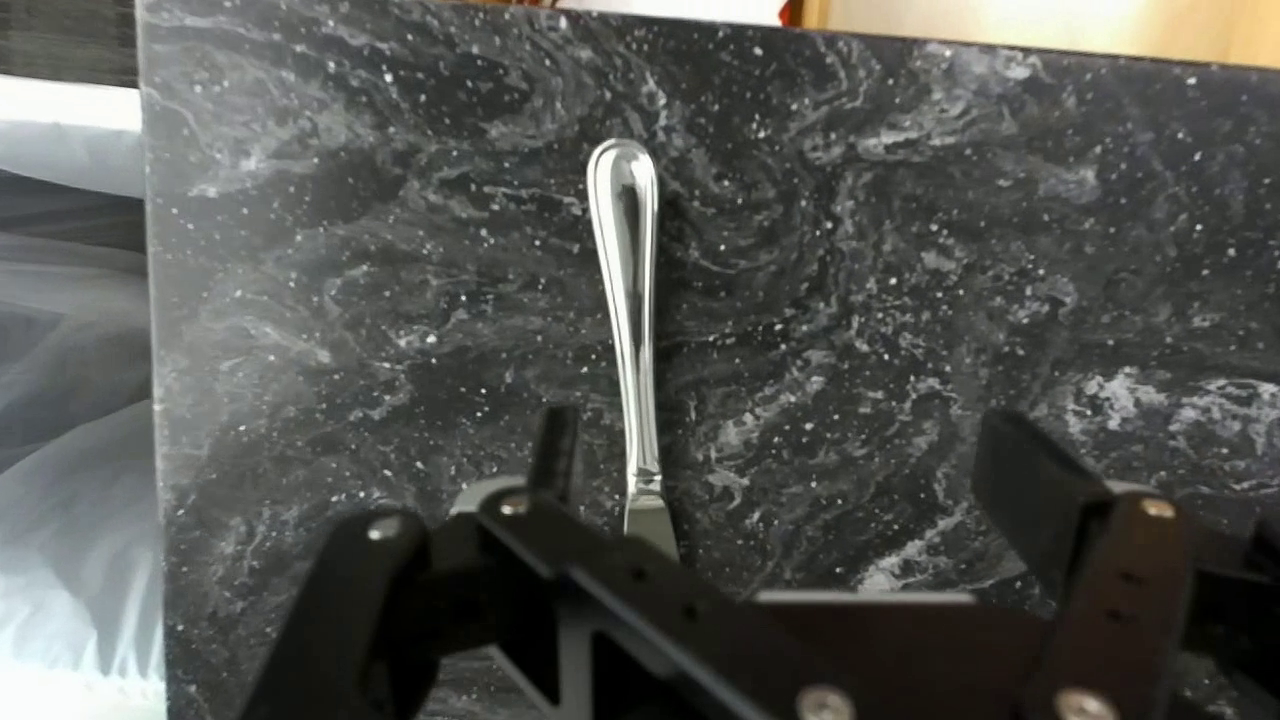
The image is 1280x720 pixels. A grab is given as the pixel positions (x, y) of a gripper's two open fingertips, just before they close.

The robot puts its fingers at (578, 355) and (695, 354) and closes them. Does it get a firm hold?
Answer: Yes

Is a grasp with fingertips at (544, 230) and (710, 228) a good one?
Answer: Yes

